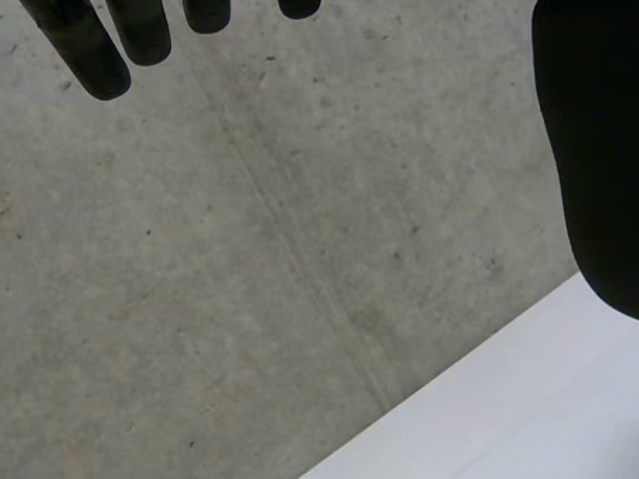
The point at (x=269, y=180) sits 24.8 in from the camera.
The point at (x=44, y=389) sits 21.8 in from the camera.
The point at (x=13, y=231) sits 21.6 in from the camera.
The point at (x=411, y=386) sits 26.6 in from the camera.
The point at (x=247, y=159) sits 24.5 in from the camera.
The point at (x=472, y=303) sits 27.8 in from the camera.
